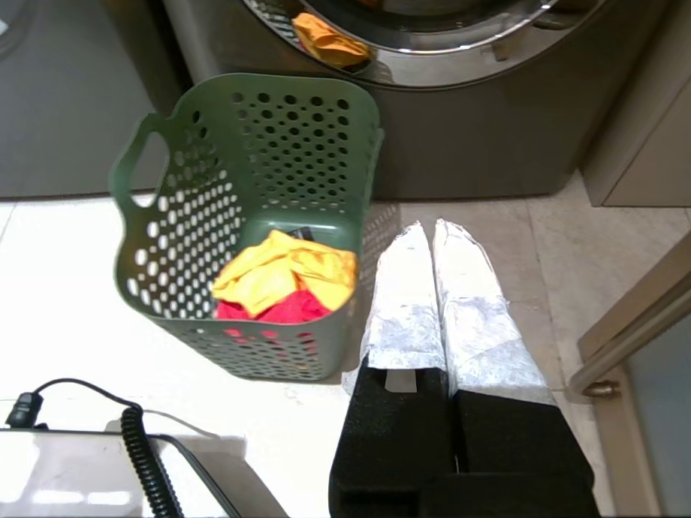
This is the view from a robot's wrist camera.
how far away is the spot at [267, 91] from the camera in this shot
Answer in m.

About 0.739 metres.

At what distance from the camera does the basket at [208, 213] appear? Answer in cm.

About 79.0 centimetres.

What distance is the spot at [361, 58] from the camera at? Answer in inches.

About 26.7 inches.

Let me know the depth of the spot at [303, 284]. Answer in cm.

About 67.1 centimetres.

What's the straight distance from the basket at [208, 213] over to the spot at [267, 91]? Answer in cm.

About 21.3 centimetres.

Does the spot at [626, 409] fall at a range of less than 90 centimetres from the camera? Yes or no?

Yes.

